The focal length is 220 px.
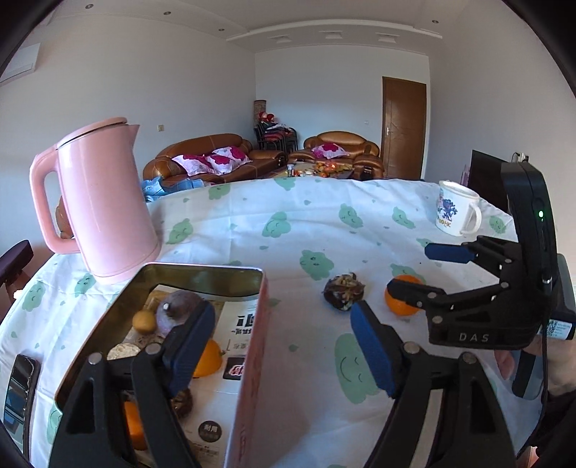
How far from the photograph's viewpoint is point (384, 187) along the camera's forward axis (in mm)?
443

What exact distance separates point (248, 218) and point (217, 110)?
3.65 meters

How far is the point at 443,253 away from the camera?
183 mm

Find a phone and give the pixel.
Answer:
(19, 389)

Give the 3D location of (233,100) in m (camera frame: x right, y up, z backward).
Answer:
(-0.887, 2.682, -3.357)

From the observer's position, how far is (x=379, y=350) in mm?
73

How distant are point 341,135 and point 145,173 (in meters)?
3.17

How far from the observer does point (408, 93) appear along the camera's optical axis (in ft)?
9.40

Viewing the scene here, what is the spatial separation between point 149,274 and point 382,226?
392mm

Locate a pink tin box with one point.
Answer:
(251, 324)

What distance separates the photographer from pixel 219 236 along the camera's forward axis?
1.194ft

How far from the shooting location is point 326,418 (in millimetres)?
125

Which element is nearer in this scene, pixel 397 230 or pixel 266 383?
pixel 266 383

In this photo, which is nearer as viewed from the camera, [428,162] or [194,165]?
[194,165]

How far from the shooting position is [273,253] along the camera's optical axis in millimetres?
320

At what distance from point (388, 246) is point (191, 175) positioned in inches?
86.21

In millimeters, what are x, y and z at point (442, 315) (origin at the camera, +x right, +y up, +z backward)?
(97, -42, -103)

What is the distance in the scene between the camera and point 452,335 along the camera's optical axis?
92mm

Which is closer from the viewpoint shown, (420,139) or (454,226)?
(454,226)
